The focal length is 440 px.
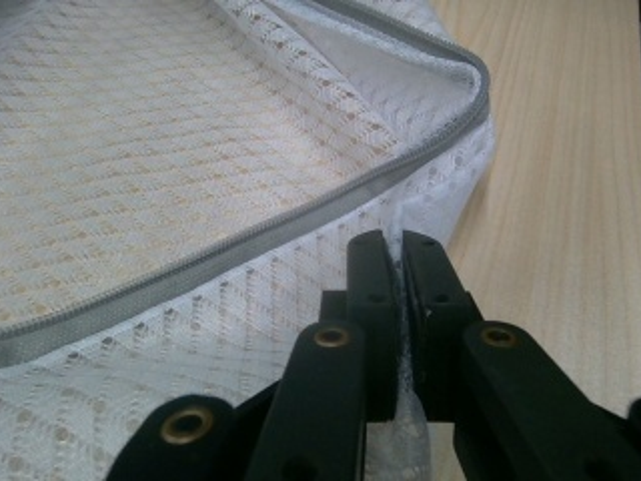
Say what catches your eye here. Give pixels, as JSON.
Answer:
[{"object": "grey zipper", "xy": [227, 249]}]

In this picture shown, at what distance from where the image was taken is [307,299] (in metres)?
0.120

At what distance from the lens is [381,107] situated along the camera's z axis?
0.162 metres

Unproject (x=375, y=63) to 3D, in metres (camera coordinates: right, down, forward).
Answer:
(0.021, -0.068, 0.165)

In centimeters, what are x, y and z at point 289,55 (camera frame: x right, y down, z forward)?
(-1.2, -7.5, 17.6)

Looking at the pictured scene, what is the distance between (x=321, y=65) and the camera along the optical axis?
6.73 inches

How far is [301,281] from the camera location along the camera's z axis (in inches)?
4.79

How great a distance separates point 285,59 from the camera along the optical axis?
17.7 centimetres

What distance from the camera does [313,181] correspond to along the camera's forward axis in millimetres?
157

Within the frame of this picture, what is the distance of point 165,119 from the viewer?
17.5cm

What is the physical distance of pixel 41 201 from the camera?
0.166 m
